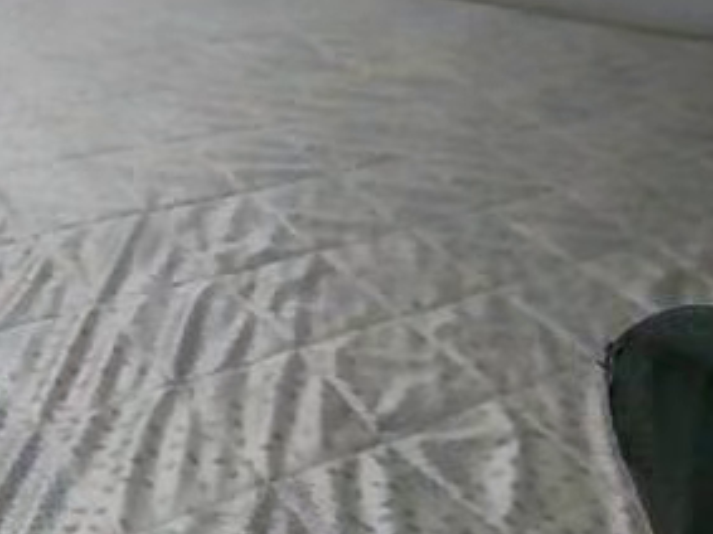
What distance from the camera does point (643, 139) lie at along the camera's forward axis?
106.1 centimetres

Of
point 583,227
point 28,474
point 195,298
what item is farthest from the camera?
point 583,227

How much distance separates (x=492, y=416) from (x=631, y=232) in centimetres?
29.7

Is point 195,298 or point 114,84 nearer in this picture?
point 195,298

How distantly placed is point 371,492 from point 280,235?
10.33 inches

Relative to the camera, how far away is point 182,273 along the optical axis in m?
0.732

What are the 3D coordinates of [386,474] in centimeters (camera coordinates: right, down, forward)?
(1.6, 12.1, 60.7)

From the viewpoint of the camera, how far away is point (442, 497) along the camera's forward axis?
601mm

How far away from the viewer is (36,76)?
3.089ft

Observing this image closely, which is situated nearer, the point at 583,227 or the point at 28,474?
the point at 28,474

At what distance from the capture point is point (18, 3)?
107.2 cm

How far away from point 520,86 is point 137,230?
1.680 feet

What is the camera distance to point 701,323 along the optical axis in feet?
0.329

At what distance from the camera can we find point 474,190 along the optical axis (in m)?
0.914

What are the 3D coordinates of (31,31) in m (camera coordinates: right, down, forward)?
(-0.334, -0.242, 1.024)

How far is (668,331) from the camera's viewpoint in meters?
0.101

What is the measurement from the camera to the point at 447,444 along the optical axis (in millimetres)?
641

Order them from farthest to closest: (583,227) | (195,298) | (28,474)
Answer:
(583,227), (195,298), (28,474)

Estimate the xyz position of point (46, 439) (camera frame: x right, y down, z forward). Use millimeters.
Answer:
(-178, 99, 569)

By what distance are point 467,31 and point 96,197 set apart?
58.7 cm

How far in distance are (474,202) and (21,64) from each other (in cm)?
44.6

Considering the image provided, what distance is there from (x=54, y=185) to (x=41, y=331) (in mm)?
185
